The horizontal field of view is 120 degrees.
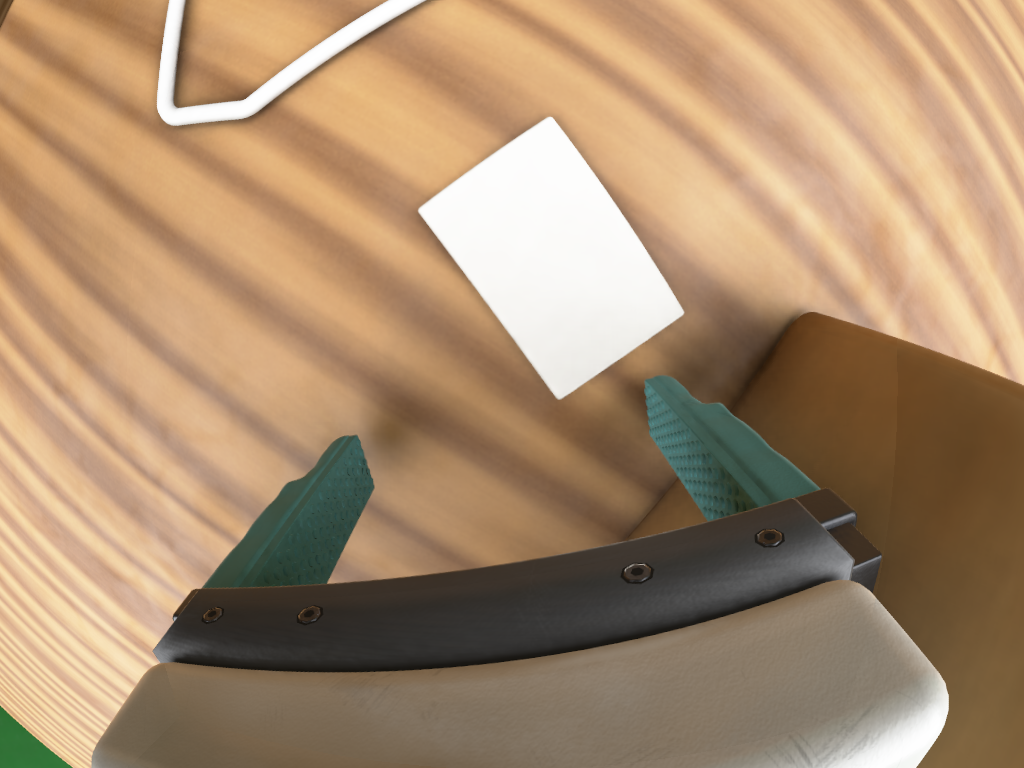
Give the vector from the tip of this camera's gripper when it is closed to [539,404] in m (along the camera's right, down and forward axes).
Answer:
(0.014, -0.012, 0.007)

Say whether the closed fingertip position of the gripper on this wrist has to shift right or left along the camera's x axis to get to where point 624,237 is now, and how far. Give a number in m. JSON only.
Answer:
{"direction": "right", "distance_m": 0.044}

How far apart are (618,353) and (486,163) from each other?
0.086 meters

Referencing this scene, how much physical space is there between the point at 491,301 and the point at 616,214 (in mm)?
56

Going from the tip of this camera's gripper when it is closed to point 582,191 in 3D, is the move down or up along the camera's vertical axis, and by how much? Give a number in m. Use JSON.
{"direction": "up", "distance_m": 0.089}

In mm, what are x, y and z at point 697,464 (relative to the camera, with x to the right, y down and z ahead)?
(51, 22, 128)

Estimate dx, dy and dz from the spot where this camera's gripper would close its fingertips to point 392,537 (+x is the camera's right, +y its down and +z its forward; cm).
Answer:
(-5.1, 4.9, 2.5)

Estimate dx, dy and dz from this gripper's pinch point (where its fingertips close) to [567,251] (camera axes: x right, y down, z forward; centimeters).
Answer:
(2.3, -6.8, -1.3)

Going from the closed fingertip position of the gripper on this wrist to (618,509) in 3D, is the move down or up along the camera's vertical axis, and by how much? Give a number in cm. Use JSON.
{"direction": "down", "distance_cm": 3.5}

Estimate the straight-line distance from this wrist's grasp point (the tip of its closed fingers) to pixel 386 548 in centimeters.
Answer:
8.2

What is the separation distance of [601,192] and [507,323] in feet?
0.195

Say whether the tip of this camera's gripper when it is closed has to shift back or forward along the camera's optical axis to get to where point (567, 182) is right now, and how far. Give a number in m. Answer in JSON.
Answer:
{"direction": "back", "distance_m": 0.020}

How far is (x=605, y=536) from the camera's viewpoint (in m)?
0.209

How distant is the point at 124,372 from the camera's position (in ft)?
0.614

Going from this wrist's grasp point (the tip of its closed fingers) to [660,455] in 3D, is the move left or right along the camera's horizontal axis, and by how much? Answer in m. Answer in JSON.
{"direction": "right", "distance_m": 0.065}

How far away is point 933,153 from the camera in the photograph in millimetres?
157

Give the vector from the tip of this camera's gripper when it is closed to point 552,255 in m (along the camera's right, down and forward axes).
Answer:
(0.018, -0.066, -0.012)

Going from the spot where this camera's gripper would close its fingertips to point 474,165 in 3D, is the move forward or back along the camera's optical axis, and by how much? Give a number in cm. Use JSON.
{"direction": "back", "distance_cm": 1.9}

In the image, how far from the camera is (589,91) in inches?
6.19

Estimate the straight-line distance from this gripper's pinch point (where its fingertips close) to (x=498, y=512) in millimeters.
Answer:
41
